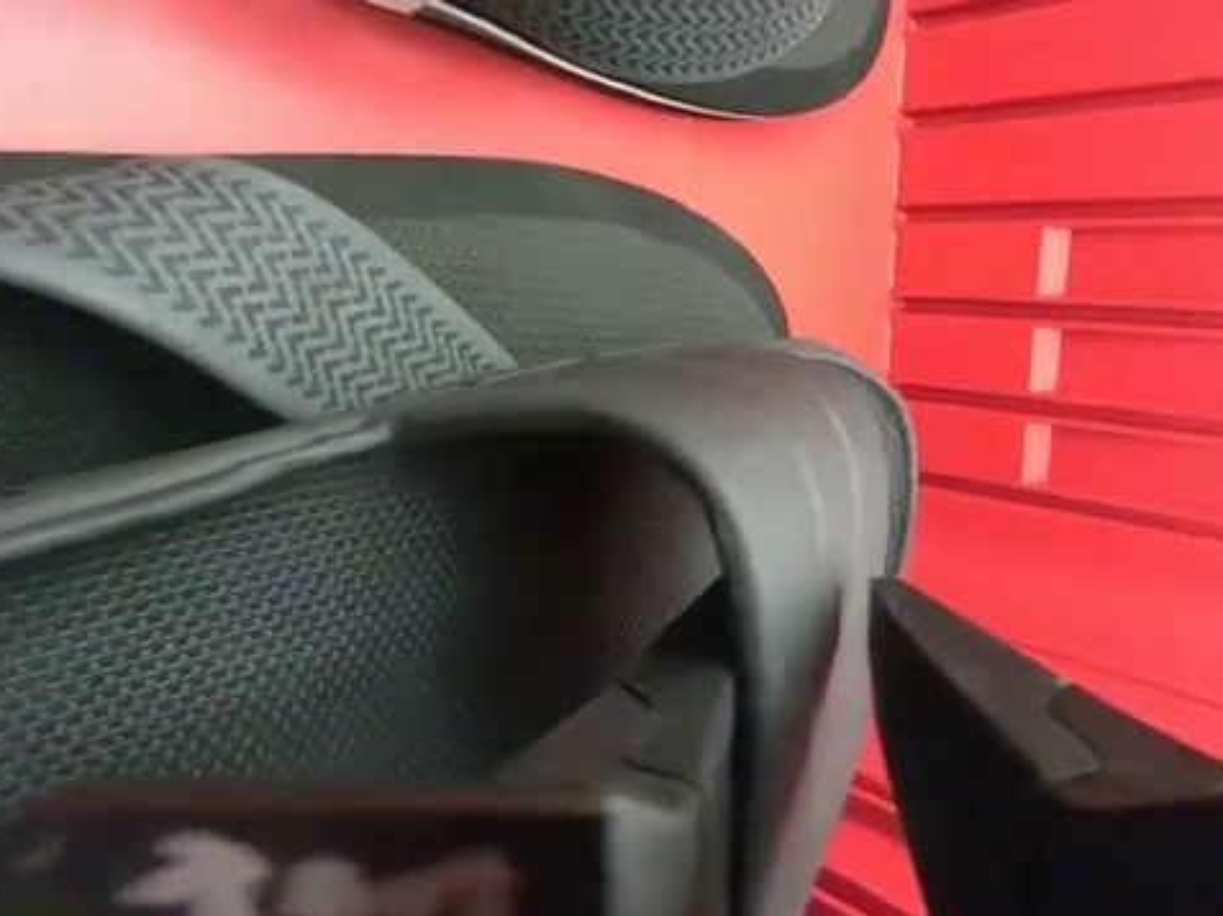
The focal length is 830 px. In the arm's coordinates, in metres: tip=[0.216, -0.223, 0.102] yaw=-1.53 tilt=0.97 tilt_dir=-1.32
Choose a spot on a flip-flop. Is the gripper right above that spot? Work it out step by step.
Flip-flop: at (162, 306)
Spot straight below the gripper: (594, 556)
Gap right in the picture ≈ -0.050 m
Gap up in the picture ≈ 0.039 m
Picture right, in the arm's axes = (cos(yaw), sin(yaw)) = (cos(-1.53), sin(-1.53)) = (0.041, -0.999)
Picture up, in the arm's axes = (-sin(yaw), cos(yaw)) = (0.999, 0.041)
Move = gap right × picture right + gap up × picture up = -0.050 × (0.041, -0.999) + 0.039 × (0.999, 0.041) = (0.037, 0.052) m
New position = tip + move = (0.216, -0.223) + (0.037, 0.052) = (0.253, -0.171) m
Length of the move = √(0.037² + 0.052²) = 0.064 m
Lined up (within 0.02 m)? 0.064 ≥ 0.02, so no
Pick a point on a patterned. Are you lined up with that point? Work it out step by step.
Patterned: at (265, 280)
Spot straight below the gripper: (594, 556)
Gap right in the picture ≈ -0.038 m
Gap up in the picture ≈ 0.042 m
Picture right, in the arm's axes = (cos(yaw), sin(yaw)) = (cos(-1.53), sin(-1.53)) = (0.041, -0.999)
Picture up, in the arm's axes = (-sin(yaw), cos(yaw)) = (0.999, 0.041)
Move = gap right × picture right + gap up × picture up = -0.038 × (0.041, -0.999) + 0.042 × (0.999, 0.041) = (0.040, 0.040) m
New position = tip + move = (0.216, -0.223) + (0.040, 0.040) = (0.256, -0.183) m
Length of the move = √(0.040² + 0.040²) = 0.057 m
Lined up (within 0.02 m)? 0.057 ≥ 0.02, so no
